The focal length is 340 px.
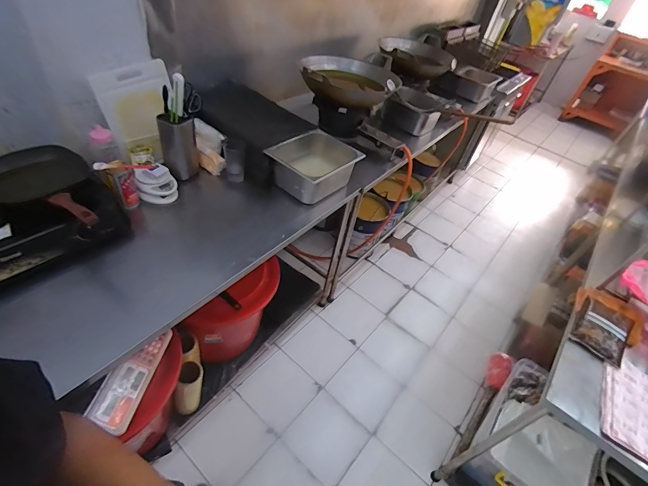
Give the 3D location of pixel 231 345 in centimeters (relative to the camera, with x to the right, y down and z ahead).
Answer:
(-39.4, 43.5, 144.8)

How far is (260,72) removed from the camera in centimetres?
175.8

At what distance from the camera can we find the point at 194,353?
1.201 meters

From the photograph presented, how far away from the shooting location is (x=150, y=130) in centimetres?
111.2

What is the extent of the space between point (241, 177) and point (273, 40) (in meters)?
0.865

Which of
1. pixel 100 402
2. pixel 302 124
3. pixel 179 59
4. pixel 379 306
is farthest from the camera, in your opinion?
pixel 379 306

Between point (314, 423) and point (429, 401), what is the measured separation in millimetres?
609

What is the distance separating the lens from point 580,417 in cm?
85.1

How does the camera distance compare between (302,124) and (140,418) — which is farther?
(302,124)

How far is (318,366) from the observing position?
66.23 inches

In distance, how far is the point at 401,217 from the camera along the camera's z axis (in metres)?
2.378

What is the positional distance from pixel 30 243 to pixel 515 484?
5.257 feet

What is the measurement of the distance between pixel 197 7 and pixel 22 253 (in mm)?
1035

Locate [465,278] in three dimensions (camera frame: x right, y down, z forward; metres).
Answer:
(0.972, 0.244, 2.348)

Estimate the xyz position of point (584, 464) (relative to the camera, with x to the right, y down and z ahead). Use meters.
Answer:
(0.862, 0.736, 1.129)

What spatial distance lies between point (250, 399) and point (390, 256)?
129.3 centimetres

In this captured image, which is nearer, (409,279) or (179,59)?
(179,59)

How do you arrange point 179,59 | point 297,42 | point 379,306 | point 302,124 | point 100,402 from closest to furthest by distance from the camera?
point 100,402 → point 179,59 → point 302,124 → point 297,42 → point 379,306

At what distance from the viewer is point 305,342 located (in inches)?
69.22

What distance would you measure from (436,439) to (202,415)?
3.386 ft

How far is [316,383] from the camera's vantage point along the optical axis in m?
1.618

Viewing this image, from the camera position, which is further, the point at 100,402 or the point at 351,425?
the point at 351,425

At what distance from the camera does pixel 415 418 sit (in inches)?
63.96
